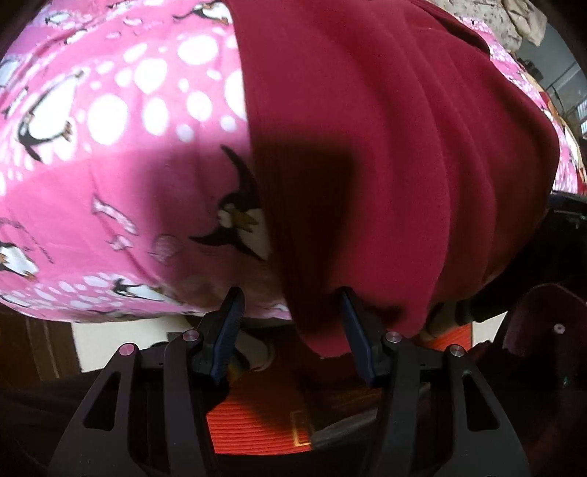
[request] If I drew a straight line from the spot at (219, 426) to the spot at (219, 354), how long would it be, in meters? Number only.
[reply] 0.526
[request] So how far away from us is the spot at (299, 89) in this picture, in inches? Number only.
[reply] 2.9
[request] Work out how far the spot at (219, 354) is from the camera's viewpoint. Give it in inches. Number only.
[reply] 2.7
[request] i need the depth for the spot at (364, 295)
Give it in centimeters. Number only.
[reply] 11.5
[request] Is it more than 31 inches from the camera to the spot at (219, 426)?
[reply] no
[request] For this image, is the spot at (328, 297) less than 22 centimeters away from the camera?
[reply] yes
